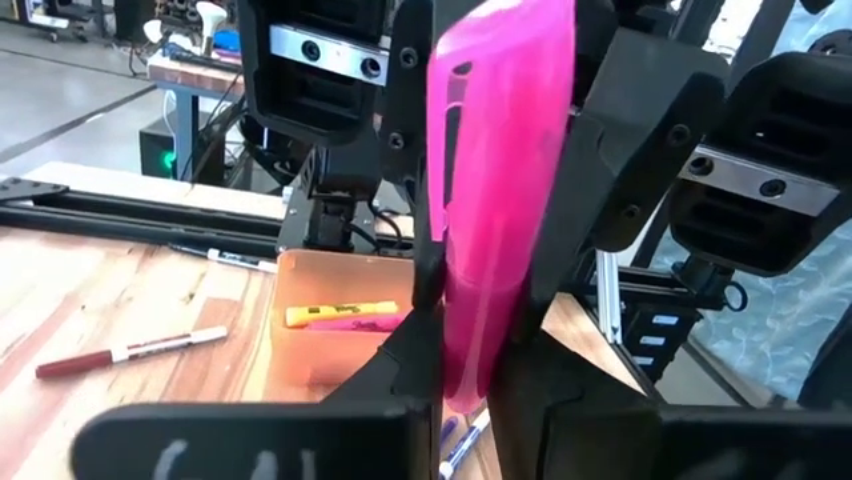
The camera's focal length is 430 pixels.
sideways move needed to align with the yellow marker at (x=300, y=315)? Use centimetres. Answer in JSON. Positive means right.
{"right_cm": -13.9}
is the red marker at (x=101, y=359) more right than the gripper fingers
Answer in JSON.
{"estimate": false}
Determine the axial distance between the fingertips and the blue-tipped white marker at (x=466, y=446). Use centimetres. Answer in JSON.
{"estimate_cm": 18.3}
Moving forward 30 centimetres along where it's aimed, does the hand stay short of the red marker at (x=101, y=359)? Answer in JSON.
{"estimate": false}
